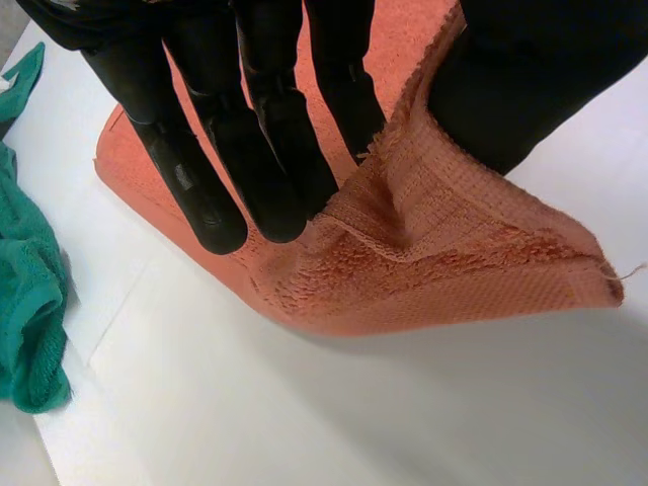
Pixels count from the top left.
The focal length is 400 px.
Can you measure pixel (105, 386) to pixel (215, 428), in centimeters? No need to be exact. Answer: About 10 centimeters apart.
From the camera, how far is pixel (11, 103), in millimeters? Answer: Approximately 472 millimeters.
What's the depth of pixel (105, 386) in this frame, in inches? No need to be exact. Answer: Maybe 11 inches.
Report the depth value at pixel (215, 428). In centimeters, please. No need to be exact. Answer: The camera is 21 centimeters from pixel (215, 428).
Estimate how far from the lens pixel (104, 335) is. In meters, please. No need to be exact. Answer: It's roughly 0.28 meters from the lens.
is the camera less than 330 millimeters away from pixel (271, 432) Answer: yes
